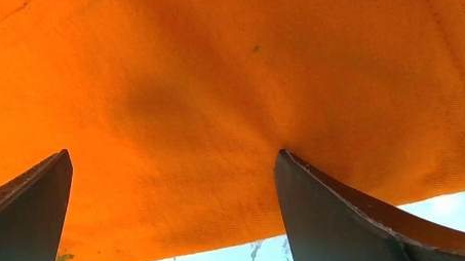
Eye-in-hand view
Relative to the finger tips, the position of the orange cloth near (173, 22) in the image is higher.
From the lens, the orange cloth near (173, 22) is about 5.8 inches away.
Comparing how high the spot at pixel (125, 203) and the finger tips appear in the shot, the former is lower.
